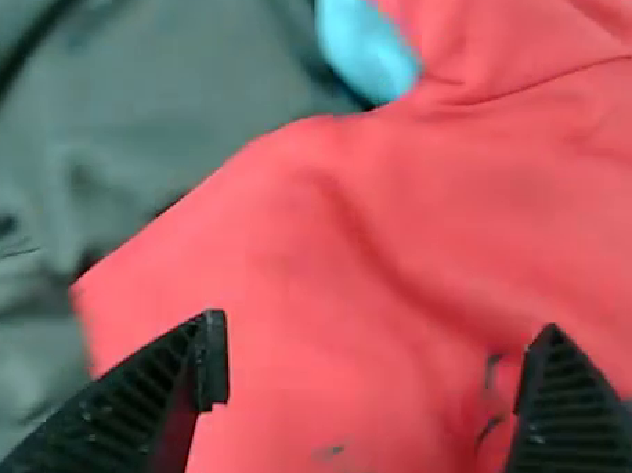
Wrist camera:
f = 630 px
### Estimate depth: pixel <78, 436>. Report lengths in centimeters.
9.0 cm

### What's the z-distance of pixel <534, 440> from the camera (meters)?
0.095 m

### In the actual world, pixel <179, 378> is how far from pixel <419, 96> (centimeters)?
14.9 cm

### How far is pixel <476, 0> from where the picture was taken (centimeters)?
21.1 cm

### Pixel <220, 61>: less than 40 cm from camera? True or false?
True

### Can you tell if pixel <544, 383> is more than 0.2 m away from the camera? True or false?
False

